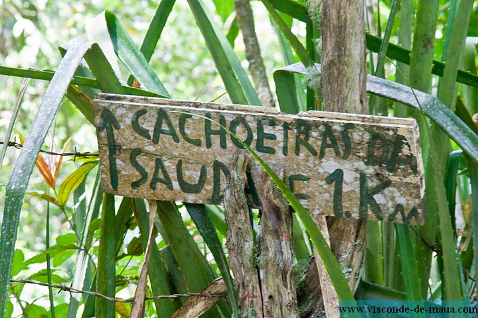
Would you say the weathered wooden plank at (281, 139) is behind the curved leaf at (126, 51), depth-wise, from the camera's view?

no

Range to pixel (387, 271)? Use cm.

around 210.9 cm

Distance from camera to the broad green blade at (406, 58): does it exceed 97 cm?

yes

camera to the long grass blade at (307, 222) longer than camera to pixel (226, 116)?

no

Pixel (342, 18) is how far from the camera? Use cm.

around 182.6 cm

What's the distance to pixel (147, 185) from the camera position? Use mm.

around 1894 mm

